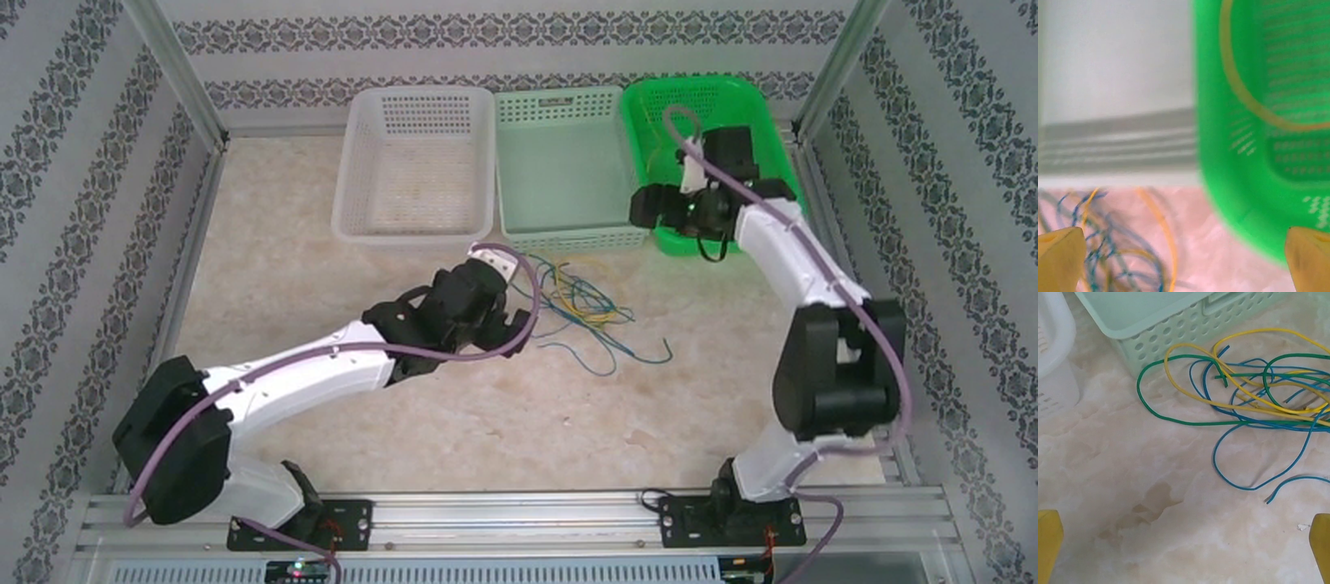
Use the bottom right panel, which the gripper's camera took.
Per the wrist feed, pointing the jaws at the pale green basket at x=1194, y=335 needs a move up.
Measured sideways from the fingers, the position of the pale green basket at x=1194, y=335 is 9 millimetres to the right.
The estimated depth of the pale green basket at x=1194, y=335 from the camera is 266 millimetres.
